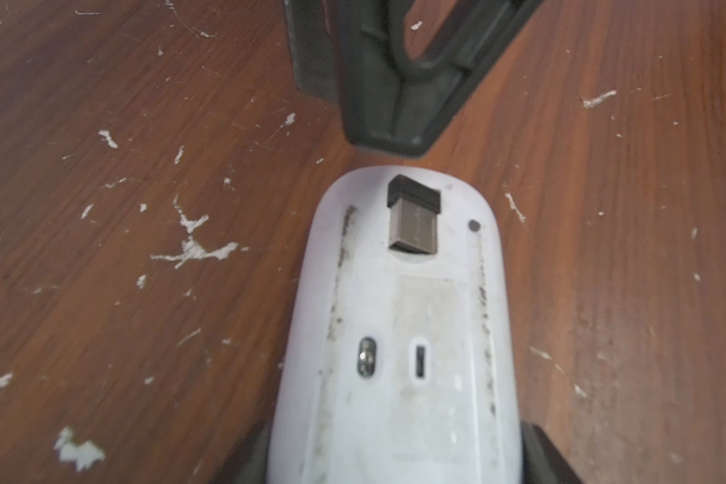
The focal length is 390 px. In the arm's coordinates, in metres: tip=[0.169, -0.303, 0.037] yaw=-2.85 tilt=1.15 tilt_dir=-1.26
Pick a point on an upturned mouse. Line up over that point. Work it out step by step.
Upturned mouse: at (399, 375)
Going straight down, the gripper lands at: (395, 427)
Error right in the picture ≈ 0.001 m
Error up in the picture ≈ 0.008 m
Picture right, in the arm's axes = (cos(yaw), sin(yaw)) = (cos(-2.85), sin(-2.85)) = (-0.958, -0.287)
Picture up, in the arm's axes = (-sin(yaw), cos(yaw)) = (0.287, -0.958)
Move = error right × picture right + error up × picture up = 0.001 × (-0.958, -0.287) + 0.008 × (0.287, -0.958) = (0.001, -0.008) m
Target = tip + move = (0.169, -0.303) + (0.001, -0.008) = (0.170, -0.311) m
Distance to move = √(0.001² + (-0.008)²) = 0.008 m
Lined up before the move (within 0.02 m)? 0.008 < 0.02, so yes
